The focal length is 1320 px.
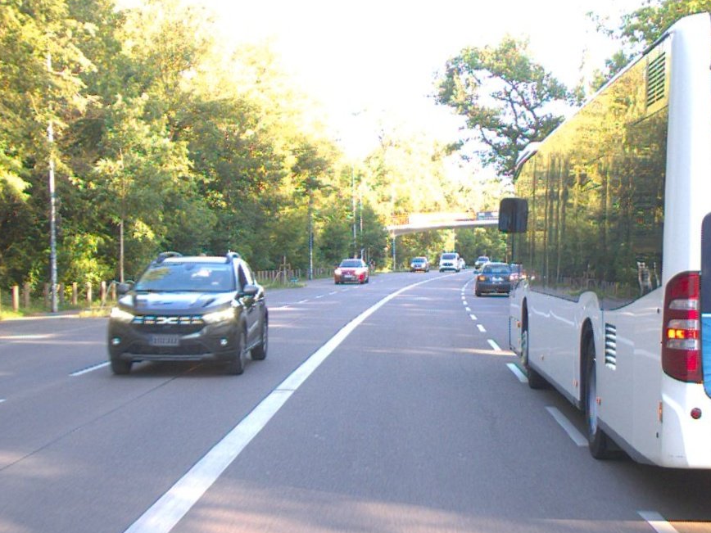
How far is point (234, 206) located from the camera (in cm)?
6980

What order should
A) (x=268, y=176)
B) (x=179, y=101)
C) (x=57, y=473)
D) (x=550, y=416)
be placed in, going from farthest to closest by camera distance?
(x=268, y=176), (x=179, y=101), (x=550, y=416), (x=57, y=473)

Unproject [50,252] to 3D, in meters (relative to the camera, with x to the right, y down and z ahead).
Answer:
(-10.97, -0.47, 48.16)

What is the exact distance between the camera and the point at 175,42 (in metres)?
68.3

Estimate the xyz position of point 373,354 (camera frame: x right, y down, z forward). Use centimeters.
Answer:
(30, 144, 2266)

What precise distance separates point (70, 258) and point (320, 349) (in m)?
24.9

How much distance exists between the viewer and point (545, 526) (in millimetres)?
7967

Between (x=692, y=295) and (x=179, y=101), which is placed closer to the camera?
(x=692, y=295)

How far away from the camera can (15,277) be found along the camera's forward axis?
4858cm

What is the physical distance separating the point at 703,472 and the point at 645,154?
251cm

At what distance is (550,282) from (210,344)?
18.5 ft

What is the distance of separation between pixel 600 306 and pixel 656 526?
2.64m

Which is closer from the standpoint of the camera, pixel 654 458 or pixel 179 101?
pixel 654 458

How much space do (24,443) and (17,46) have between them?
79.1 feet

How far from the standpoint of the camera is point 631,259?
8898 millimetres

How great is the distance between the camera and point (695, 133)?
22.8ft

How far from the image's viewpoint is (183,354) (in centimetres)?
1796

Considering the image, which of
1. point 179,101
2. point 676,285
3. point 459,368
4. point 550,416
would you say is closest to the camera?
point 676,285

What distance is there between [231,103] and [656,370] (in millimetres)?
62575

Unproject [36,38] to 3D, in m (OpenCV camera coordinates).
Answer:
(-8.66, -5.90, 36.33)

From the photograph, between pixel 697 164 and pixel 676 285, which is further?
pixel 676 285

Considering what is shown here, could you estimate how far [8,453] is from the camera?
11093 millimetres

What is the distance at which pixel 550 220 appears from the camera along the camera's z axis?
47.2 feet
